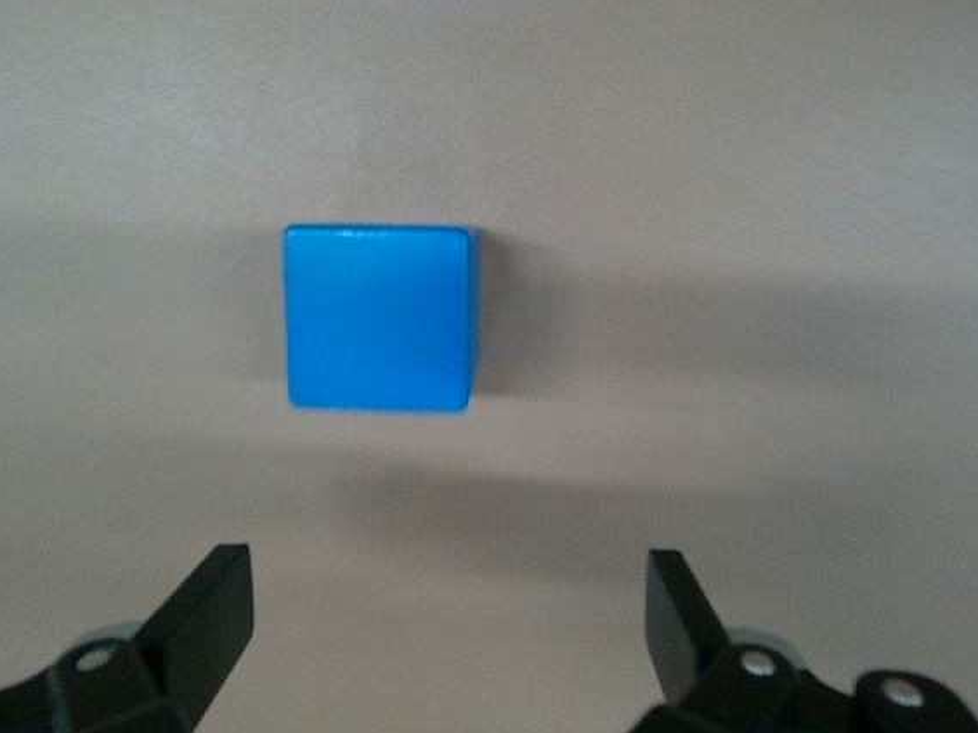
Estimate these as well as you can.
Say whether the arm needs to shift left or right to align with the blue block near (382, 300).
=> left
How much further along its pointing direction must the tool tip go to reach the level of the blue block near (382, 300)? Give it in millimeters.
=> about 15 mm
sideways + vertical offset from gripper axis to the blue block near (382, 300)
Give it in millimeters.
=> 19 mm left / 64 mm up
